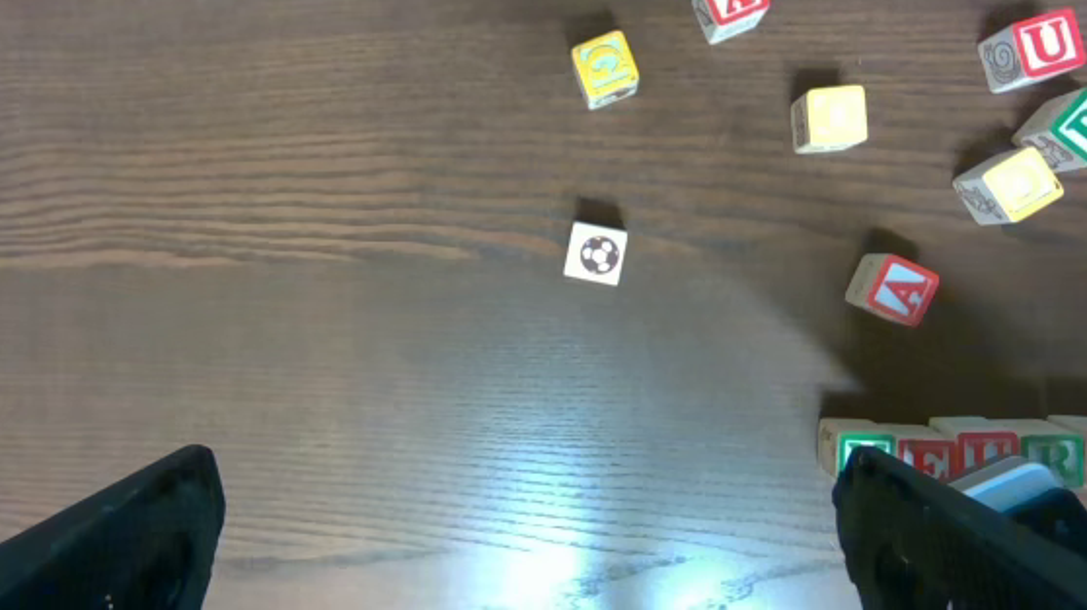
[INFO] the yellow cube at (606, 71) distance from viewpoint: 35.1 cm
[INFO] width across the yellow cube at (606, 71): 3.1 cm
